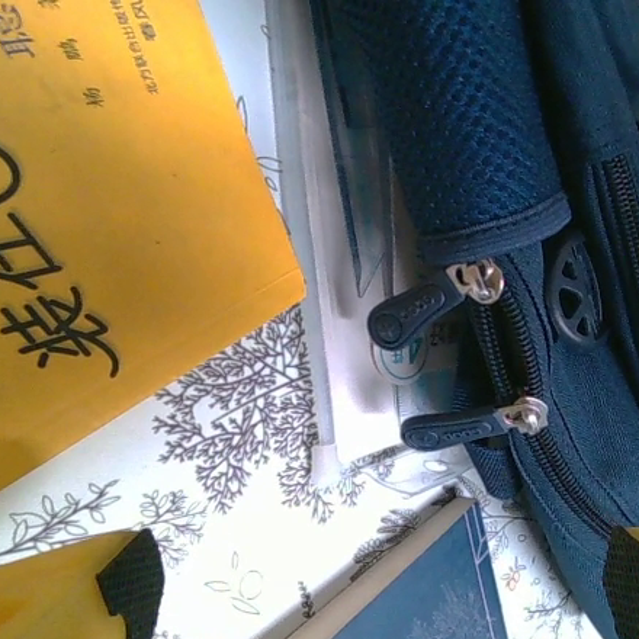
### Which direction, right or left, would a camera pan that heads away from the bag at (629, 262)?
left

### Were the yellow book at (48, 218) moved across to the gripper's other side, would it appear left of the gripper in the image?
no

